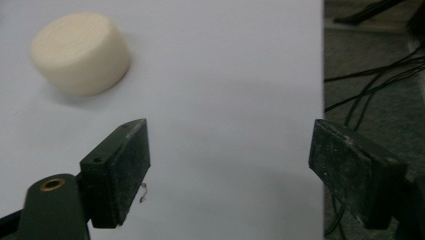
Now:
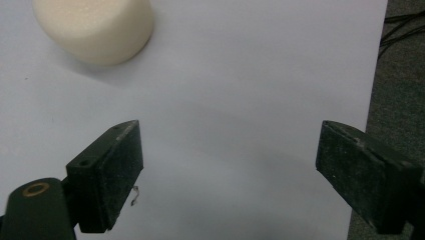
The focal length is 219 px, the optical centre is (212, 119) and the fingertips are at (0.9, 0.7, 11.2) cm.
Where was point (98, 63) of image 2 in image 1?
[80, 93]
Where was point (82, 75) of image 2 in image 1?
[65, 106]
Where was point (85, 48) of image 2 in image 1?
[67, 75]
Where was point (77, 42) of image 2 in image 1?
[60, 70]
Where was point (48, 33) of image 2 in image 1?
[37, 66]
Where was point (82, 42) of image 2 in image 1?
[64, 70]
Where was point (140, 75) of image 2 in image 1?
[117, 101]
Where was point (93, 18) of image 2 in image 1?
[77, 51]
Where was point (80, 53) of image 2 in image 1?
[64, 82]
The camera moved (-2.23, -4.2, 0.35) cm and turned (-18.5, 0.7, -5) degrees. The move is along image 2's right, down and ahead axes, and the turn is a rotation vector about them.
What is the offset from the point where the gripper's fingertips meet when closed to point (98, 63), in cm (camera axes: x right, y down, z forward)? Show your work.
Same point in image 1: (80, 93)
Lens distortion: small
With the camera's turn undone = (80, 93) rotated by (18.5, -0.7, 5) degrees = (68, 2)
Disparity in y = 2 − 63 = -61 px
Pixels from centre = 2 − 119 = -117 px
Depth = (focal length × move down − pixels from centre × move ahead) / disparity = (219 × (-4.2) − (-117) × 0.35) / (-61) = (-919.8 − (-40.95)) / (-61) = -878.85 / (-61) = 14.4 cm
Right of the camera = (x − centre x) × depth / focal length = (98 − 212) × 14.4 / 219 = -7.5 cm
Down from the camera = (y − centre y) × depth / focal length = (63 − 119) × 14.4 / 219 = -3.7 cm
Offset = (right, down, depth) − fingertips = (-7.5, -3.7, 14.4) − (0.9, 0.7, 11.2) = (-8.4, -4.4, 3.2) cm
Between the fingers? no
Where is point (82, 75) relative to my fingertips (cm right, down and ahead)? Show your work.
Same point in image 1: (65, 106)
Lens distortion: small
With the camera's turn undone = (65, 106) rotated by (18.5, -0.7, 5) degrees = (53, 16)
Disparity in y = 16 − 75 = -59 px
Pixels from centre = 16 − 119 = -103 px
Depth = (focal length × move down − pixels from centre × move ahead) / disparity = (219 × (-4.2) − (-103) × 0.35) / (-59) = (-919.8 − (-36.05)) / (-59) = -883.75 / (-59) = 15.0 cm
Right of the camera = (x − centre x) × depth / focal length = (82 − 212) × 15.0 / 219 = -8.9 cm
Down from the camera = (y − centre y) × depth / focal length = (75 − 119) × 15.0 / 219 = -3.0 cm
Offset = (right, down, depth) − fingertips = (-8.9, -3.0, 15.0) − (0.9, 0.7, 11.2) = (-9.8, -3.7, 3.8) cm
Between the fingers? no
